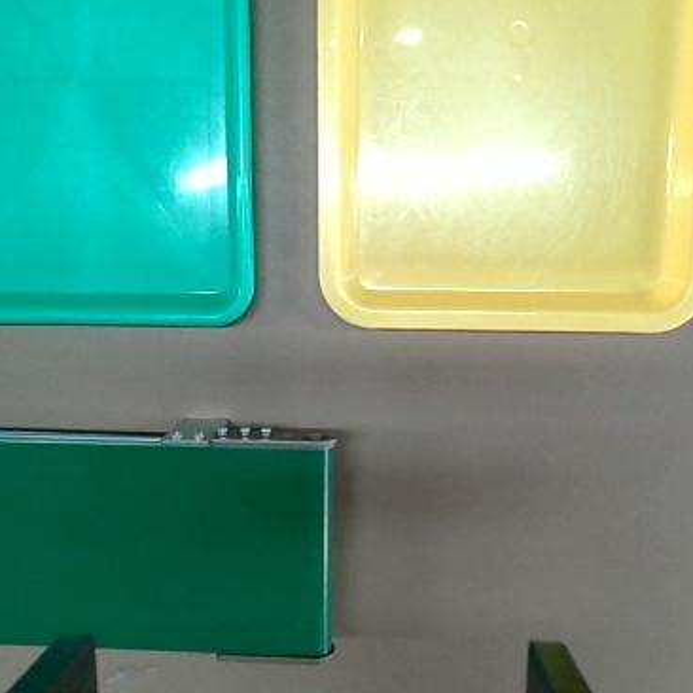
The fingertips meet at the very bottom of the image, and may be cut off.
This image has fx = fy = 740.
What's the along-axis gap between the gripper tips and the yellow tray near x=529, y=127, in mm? Around 361 millimeters.
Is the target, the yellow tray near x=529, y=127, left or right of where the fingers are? Right.
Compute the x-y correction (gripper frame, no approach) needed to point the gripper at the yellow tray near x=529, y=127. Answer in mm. 126 millimeters to the right, 201 millimeters up.
